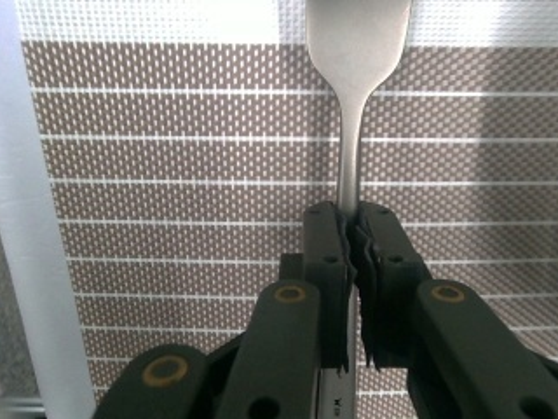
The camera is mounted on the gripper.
Find which of the surface at (389, 343) and the surface at (534, 278) lies farther from the camera. Reply in plain English.
The surface at (534, 278) is further away.

Report the depth value at the surface at (86, 121). Reply in plain English.
About 11.0cm from the camera.

Tell me the distance between the camera and the surface at (6, 229). Reply in plain English.
12.4cm from the camera.

How far are the surface at (86, 121) and the surface at (6, 229) from each other? Reply in plain English.
About 4.5cm, straight-line.

which of the surface at (185, 336) and the surface at (377, 137) does the camera see from farther away
Reply in plain English.
The surface at (185, 336) is farther.

How far off is the surface at (534, 278) from the surface at (377, 137)? Reply in plain English.
Just about 7.2cm.

how far between the surface at (185, 336) and the surface at (54, 226)
Reply in plain English.
I get 5.4cm.

distance from camera to the surface at (54, 226)? Reply in plain English.
The camera is 12.2cm from the surface at (54, 226).

